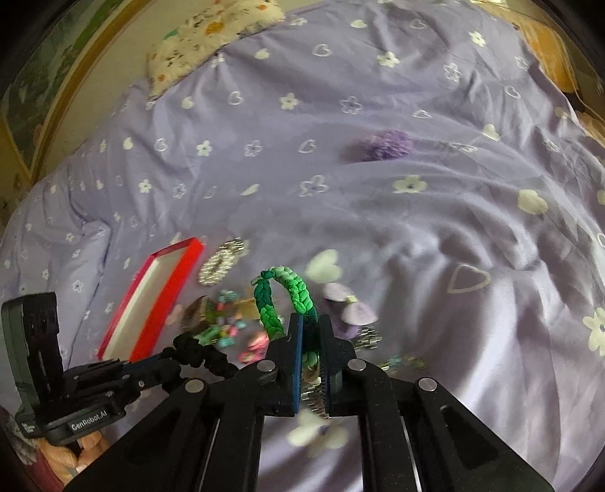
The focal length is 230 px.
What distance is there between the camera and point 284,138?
46.9cm

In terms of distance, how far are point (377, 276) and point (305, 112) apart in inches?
16.78

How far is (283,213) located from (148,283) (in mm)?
371

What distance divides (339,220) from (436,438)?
241 mm

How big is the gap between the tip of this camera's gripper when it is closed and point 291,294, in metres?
0.026

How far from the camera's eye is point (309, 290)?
227 millimetres

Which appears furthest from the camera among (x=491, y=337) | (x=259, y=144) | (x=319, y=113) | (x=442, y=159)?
(x=259, y=144)

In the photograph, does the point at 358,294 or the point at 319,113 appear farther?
the point at 319,113

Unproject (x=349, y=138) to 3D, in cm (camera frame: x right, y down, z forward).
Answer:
(7.8, -22.7, 38.9)

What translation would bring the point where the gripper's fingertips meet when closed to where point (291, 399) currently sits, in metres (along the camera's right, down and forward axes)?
(-0.006, 0.010, -0.062)

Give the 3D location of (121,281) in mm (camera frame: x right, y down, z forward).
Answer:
(-532, 61, 512)

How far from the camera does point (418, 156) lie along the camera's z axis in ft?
0.941

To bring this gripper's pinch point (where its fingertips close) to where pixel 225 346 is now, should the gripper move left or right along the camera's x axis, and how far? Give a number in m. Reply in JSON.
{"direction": "left", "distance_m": 0.086}

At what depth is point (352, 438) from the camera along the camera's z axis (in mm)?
116

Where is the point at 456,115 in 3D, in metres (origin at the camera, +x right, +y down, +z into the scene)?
(0.296, -0.286, 0.325)

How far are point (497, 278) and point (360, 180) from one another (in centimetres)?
22.3

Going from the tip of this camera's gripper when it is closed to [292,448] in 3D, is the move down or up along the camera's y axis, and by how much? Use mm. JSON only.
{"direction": "down", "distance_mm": 95}

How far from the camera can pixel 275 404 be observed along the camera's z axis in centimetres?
6.6

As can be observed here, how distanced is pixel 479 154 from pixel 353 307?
290mm

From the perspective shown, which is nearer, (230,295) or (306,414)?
(306,414)

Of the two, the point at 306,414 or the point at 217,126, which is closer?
the point at 306,414

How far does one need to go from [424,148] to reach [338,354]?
1.102ft

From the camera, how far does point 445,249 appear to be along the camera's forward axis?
0.185 m

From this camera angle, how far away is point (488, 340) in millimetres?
106

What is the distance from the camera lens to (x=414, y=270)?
185mm

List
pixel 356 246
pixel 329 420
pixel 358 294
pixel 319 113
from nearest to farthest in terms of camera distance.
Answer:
pixel 329 420
pixel 358 294
pixel 356 246
pixel 319 113

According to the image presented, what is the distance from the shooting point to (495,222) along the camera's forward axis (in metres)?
0.166
